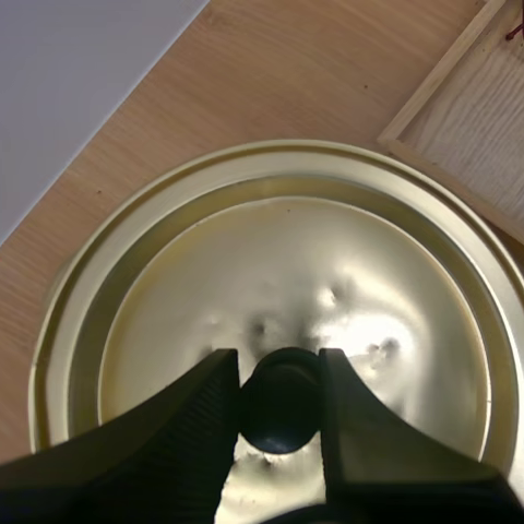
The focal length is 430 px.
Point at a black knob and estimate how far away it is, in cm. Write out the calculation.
Position in the image: (282, 399)
Opposite edges: (280, 349), (280, 454)
Size in pixels = 454 - 349 = 105 px
Actual size ~ 2.9 cm
Distance from the camera = focal length * actual size / size in pixels = 430 * 2.9 / 105 = 11.9 cm
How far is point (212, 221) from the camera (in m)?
0.15
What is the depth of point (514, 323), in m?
0.14
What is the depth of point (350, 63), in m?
0.26
